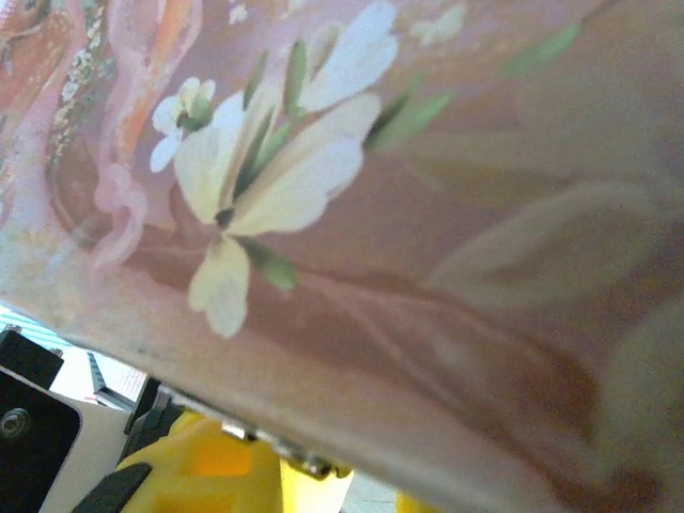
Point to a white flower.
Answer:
[267, 182]

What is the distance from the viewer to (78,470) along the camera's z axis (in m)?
0.139

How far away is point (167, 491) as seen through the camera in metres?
0.073

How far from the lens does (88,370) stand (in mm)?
668
